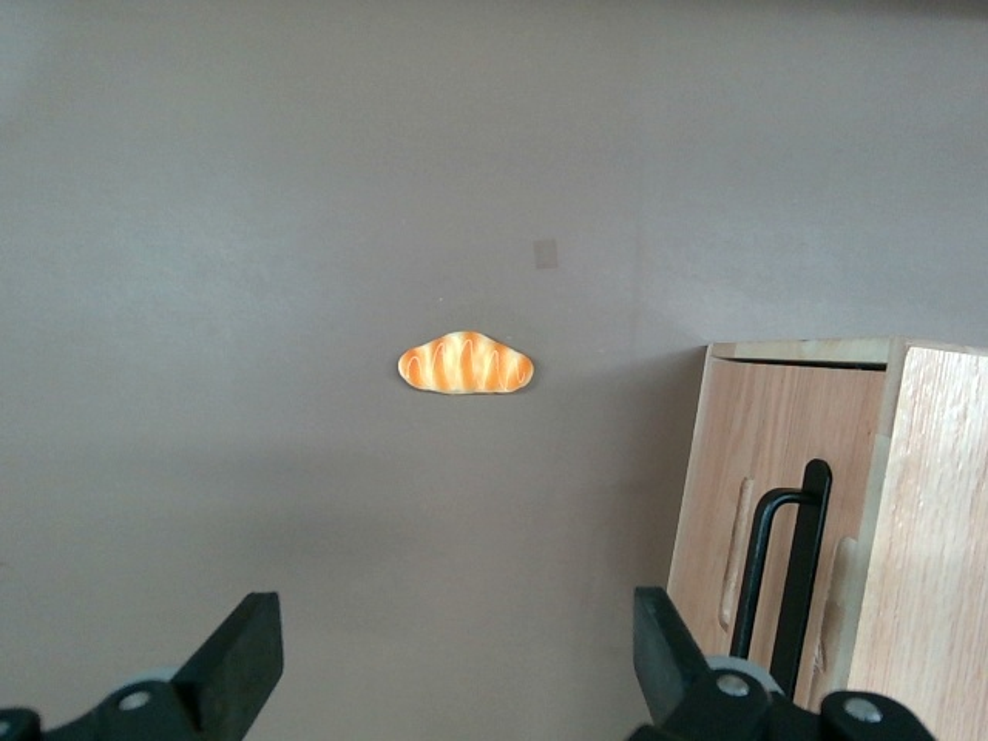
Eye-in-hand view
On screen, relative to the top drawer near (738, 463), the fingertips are lower.
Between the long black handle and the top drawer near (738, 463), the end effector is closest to the long black handle.
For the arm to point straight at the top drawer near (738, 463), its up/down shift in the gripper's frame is 72 mm down.
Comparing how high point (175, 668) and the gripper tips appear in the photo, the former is lower.
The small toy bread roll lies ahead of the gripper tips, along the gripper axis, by 433 mm.
